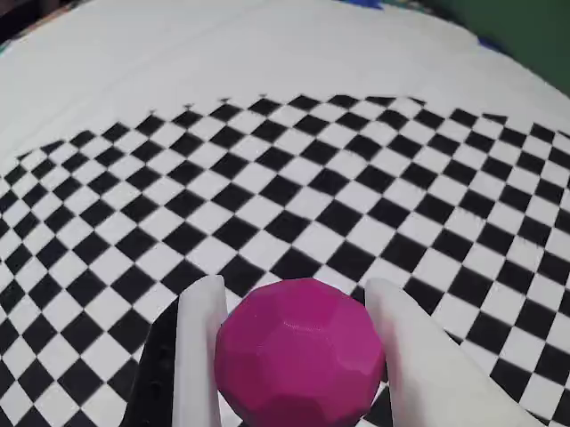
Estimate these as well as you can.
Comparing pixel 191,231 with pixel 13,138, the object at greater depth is pixel 13,138.
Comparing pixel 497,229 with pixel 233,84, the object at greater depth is pixel 233,84.
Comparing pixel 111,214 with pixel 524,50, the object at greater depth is pixel 524,50.
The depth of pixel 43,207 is 27.2 centimetres.
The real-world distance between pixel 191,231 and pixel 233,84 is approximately 14.9 centimetres.
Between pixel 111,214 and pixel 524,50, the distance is 36.8 centimetres.
